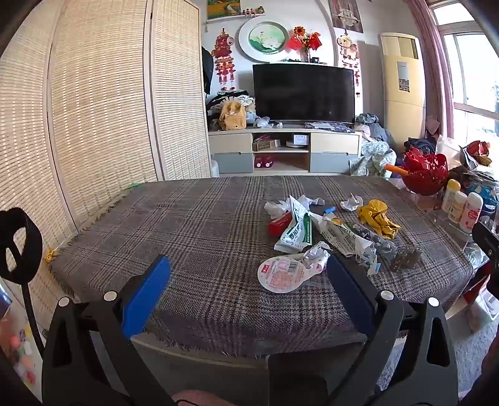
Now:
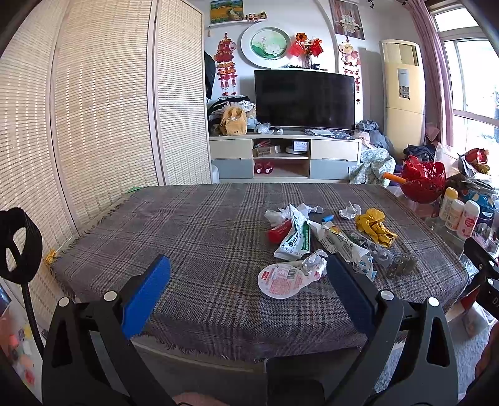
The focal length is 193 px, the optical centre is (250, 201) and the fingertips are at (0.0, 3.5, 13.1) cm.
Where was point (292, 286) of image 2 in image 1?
[293, 280]
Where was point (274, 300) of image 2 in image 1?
[275, 295]
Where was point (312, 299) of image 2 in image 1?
[314, 293]
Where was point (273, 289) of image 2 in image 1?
[273, 283]
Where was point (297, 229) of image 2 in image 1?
[298, 221]
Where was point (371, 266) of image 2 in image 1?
[375, 258]
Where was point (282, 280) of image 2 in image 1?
[283, 274]
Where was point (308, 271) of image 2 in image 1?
[309, 264]
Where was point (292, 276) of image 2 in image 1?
[293, 269]
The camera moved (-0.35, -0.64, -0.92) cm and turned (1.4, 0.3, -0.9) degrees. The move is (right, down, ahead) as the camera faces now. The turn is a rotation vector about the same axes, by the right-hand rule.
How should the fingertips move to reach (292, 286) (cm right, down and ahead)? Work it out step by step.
Same point in image 1: (293, 280)
Lens distortion: small
With the camera's turn undone = (293, 280) rotated by (-1.4, -0.3, 0.9) degrees = (291, 286)
Disparity in x = 291 - 292 = -1 px, too small to triangulate
Estimated depth: about 24.9 cm
Right of the camera: about 6.0 cm
Down from the camera: about 12.0 cm
Offset = (right, down, depth) - fingertips = (6.0, 12.0, 24.9) - (0.0, 3.5, 13.1) = (6.0, 8.5, 11.8) cm
Would closing now pinch that exact spot? no
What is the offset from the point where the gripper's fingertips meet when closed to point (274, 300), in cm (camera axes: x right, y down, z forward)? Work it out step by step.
Same point in image 1: (275, 295)
Lens distortion: too large to triangulate
Estimated depth: about 24.8 cm
Right of the camera: about 3.5 cm
Down from the camera: about 14.1 cm
Offset = (right, down, depth) - fingertips = (3.5, 14.1, 24.8) - (0.0, 3.5, 13.1) = (3.5, 10.6, 11.7) cm
Would closing now pinch that exact spot? no
